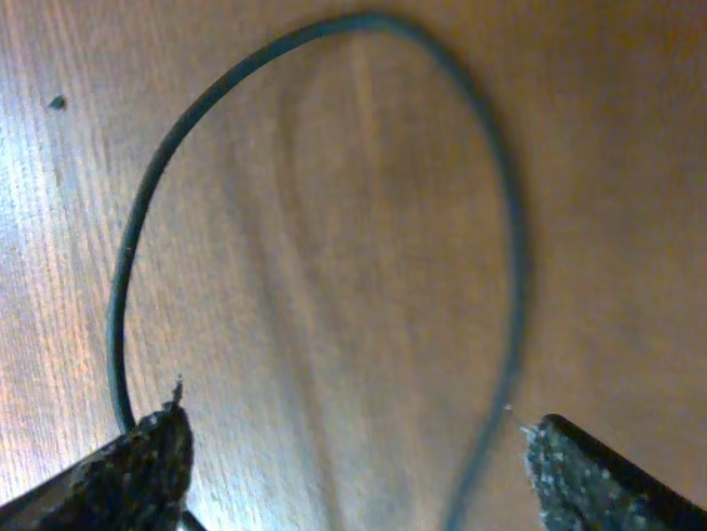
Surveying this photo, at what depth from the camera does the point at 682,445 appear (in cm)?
13.1

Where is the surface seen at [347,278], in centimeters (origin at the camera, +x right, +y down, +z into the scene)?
(-0.2, 0.4, 14.6)

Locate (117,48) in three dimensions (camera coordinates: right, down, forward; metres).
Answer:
(-0.074, -0.068, 0.153)

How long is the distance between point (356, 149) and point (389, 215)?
2.2cm

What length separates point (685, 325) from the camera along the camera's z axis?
0.422 feet

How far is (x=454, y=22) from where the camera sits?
0.133 meters

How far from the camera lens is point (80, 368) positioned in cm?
16.6

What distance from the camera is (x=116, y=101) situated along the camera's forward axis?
155 mm

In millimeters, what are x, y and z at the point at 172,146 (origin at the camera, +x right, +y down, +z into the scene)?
(-56, -37, 152)

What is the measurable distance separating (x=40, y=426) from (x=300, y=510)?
9.6 cm

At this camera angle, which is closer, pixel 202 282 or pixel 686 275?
pixel 686 275

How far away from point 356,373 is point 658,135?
0.108 metres

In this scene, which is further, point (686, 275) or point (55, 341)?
point (55, 341)

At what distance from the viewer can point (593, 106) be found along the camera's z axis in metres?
0.128

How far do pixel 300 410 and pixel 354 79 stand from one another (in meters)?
0.102

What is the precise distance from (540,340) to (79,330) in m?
0.149

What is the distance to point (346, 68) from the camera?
0.140 metres

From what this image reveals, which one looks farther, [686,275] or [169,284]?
[169,284]

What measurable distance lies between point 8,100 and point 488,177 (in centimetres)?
15.7

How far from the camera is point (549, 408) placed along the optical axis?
0.451 ft

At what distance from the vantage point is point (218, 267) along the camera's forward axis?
0.153 metres
